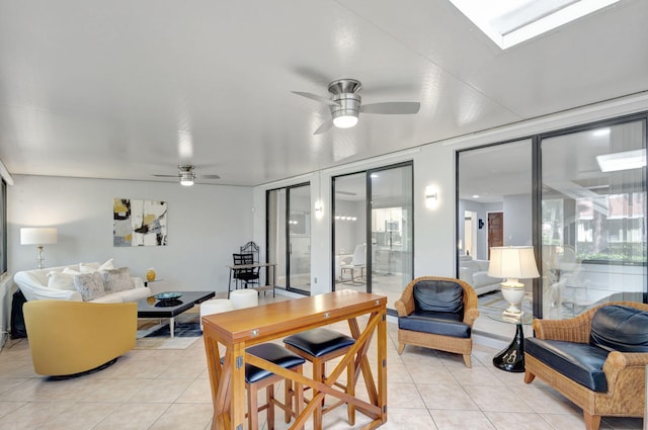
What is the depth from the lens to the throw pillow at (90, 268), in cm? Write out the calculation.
Opposite edges: (78, 267), (100, 267)
True span across the view ≈ 36.8 cm
Span in pixels = 100 - 78 = 22 px
Focal length ≈ 320 px
Depth = focal length · true span / span in pixels = 320 · 36.8 / 22 = 535.3 cm
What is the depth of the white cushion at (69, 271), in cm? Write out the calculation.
Opposite edges: (61, 272), (79, 270)
True span across the view ≈ 30.6 cm
Span in pixels = √((79 - 61)² + (272 - 270)²) = 18 px
Depth = focal length · true span / span in pixels = 320 · 30.6 / 18 = 544.0 cm
